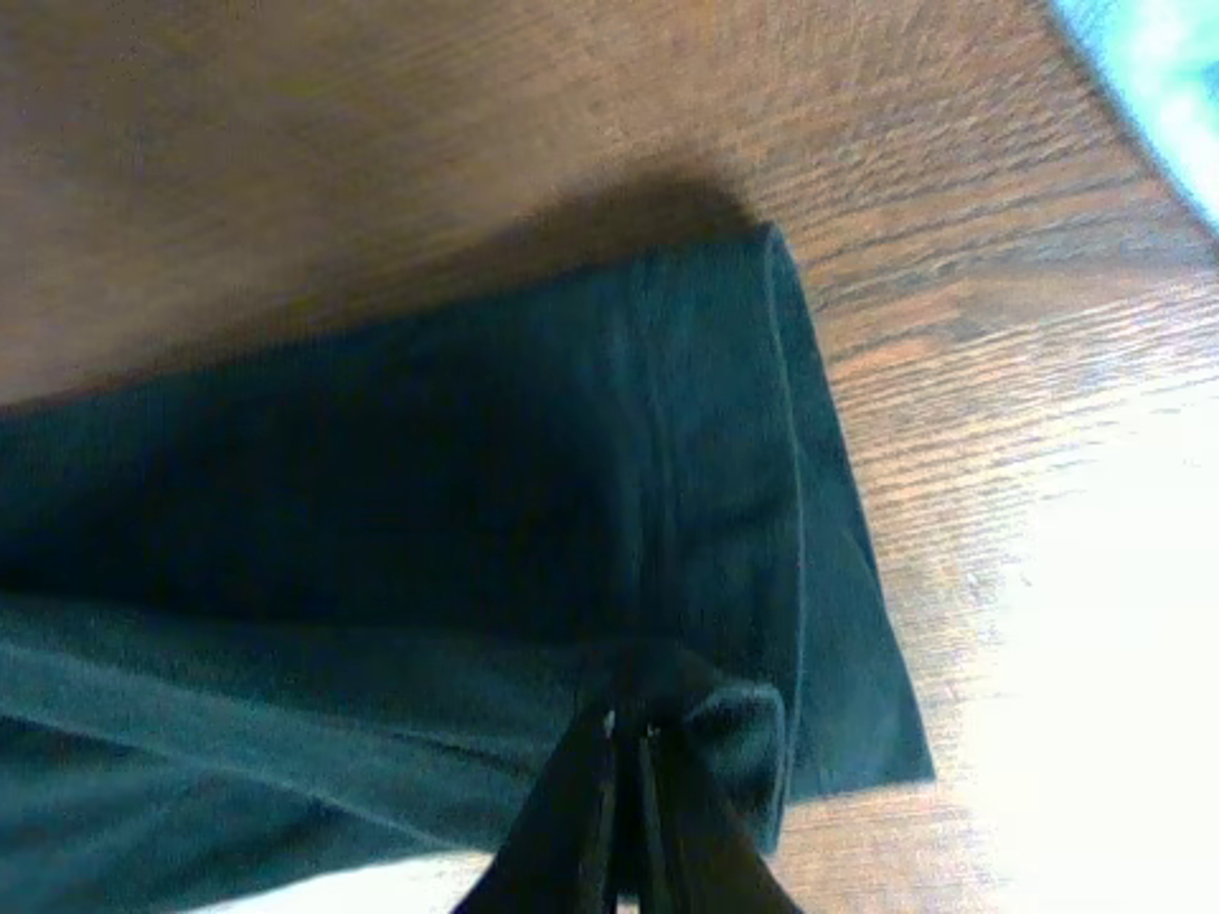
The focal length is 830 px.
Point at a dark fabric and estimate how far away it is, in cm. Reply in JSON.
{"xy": [239, 600], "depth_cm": 19.0}
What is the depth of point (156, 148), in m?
0.173
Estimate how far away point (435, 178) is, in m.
0.164
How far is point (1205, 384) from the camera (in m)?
0.146
